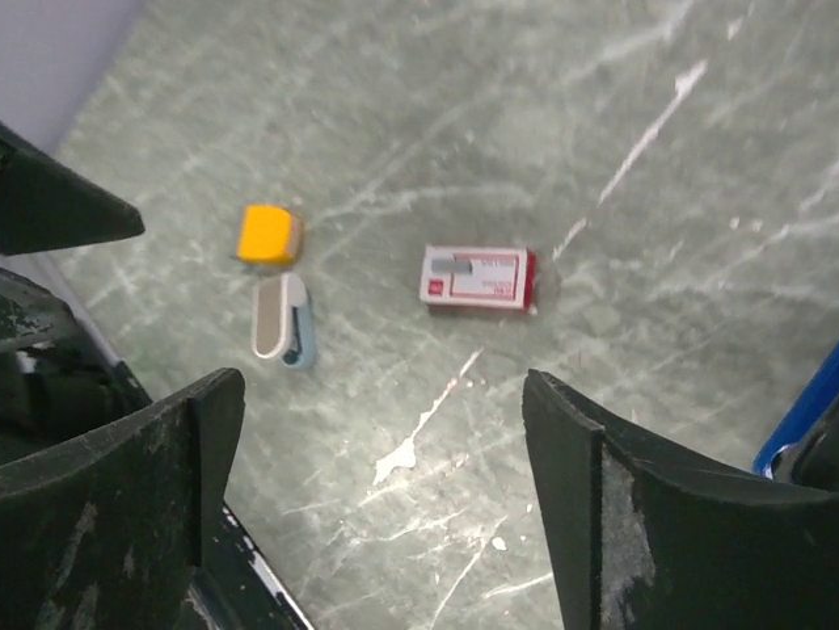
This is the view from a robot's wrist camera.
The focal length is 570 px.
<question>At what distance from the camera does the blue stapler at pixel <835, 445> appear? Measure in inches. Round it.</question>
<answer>9 in</answer>
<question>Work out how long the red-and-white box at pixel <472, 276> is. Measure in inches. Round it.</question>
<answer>3 in</answer>
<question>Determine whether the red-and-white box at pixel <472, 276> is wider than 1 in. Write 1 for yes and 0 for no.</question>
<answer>1</answer>
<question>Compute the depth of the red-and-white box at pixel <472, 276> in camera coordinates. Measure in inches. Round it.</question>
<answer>14 in</answer>
